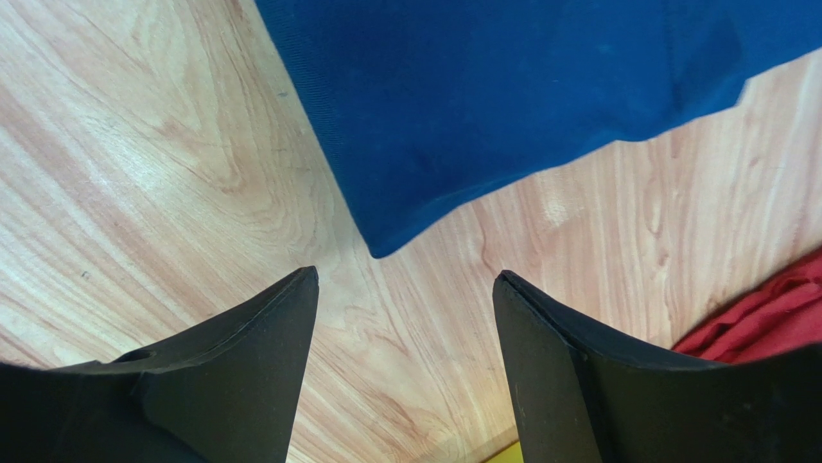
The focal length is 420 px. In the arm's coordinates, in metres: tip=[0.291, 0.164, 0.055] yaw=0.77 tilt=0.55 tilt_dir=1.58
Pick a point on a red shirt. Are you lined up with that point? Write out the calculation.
Red shirt: at (761, 318)
Going straight down, the gripper lands at: (385, 252)
Offset right in the image ≈ 0.334 m
Offset up in the image ≈ -0.147 m
Image right, in the arm's axes = (cos(yaw), sin(yaw)) = (cos(0.77), sin(0.77)) = (0.718, 0.696)
Image up, in the arm's axes = (-sin(yaw), cos(yaw)) = (-0.696, 0.718)
Move = offset right × image right + offset up × image up = 0.334 × (0.718, 0.696) + (-0.147) × (-0.696, 0.718) = (0.342, 0.127) m
New position = tip + move = (0.291, 0.164) + (0.342, 0.127) = (0.633, 0.291) m
Length of the move = √(0.342² + 0.127²) = 0.365 m
Lined up (within 0.02 m)? 0.365 ≥ 0.02, so no
